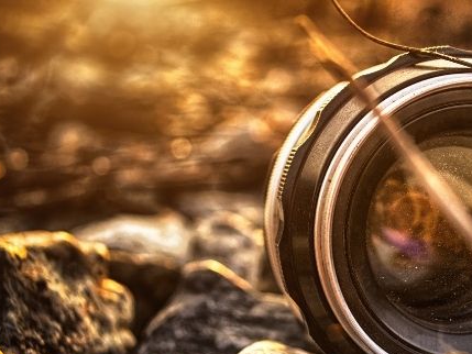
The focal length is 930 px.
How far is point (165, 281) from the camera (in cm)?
23.0
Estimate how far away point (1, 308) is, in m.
0.182
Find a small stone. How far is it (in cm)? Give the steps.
Position in the image: (216, 320)
Edge pixels: (145, 331), (291, 311)
Size in pixels = sqrt((291 - 145)^2 + (331 - 311)^2) = 147 px
Actual size ≈ 3.3 cm
Distance from the camera = focal length * actual size / size in pixels = 930 * 3.3 / 147 = 20.9 cm
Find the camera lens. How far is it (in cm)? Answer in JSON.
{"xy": [410, 246], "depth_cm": 17.1}
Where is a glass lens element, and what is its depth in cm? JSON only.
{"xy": [439, 250], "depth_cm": 17.0}
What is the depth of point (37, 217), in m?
0.278
